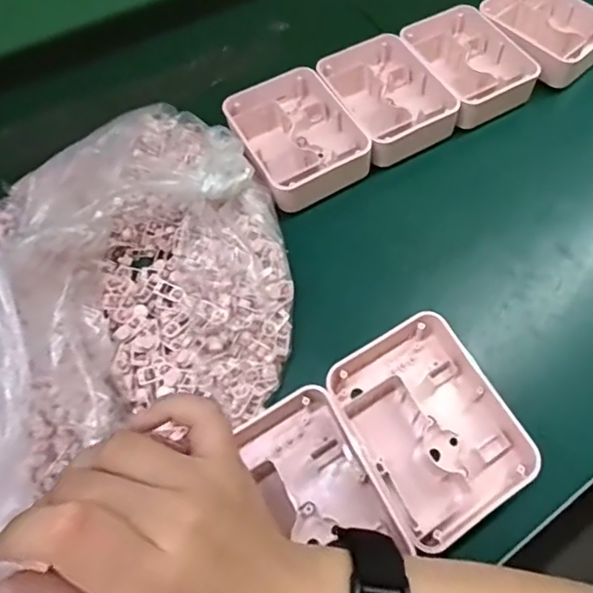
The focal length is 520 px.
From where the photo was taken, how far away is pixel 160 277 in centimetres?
44.9

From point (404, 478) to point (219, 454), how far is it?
18.5 cm

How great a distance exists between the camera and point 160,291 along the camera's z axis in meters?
0.441

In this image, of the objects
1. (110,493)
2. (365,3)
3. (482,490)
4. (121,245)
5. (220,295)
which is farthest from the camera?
(365,3)

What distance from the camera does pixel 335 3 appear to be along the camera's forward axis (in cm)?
63.9

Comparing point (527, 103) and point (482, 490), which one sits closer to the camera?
point (482, 490)

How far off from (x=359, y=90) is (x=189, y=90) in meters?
0.187

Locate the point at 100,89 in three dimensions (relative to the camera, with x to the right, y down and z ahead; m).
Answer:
(-0.215, -0.236, 0.578)

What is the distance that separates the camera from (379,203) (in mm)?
496

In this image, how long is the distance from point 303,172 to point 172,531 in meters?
0.302

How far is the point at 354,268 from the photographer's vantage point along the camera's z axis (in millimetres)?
518

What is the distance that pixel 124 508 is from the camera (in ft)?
0.709

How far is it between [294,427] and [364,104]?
0.313m

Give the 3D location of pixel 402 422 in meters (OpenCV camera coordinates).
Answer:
(0.082, 0.088, 0.398)

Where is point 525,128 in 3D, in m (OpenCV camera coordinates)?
(0.251, -0.184, 0.511)

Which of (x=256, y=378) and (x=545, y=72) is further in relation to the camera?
(x=545, y=72)

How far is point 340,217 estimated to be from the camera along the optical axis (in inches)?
19.25

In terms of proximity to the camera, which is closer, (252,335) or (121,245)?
(252,335)

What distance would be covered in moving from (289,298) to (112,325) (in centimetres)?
13.5

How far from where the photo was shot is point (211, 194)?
416mm

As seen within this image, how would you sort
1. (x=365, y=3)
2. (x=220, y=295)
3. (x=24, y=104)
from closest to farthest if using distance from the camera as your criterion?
(x=220, y=295) < (x=24, y=104) < (x=365, y=3)

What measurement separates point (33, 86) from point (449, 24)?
1.556 ft

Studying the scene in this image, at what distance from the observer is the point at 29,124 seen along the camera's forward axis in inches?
22.75
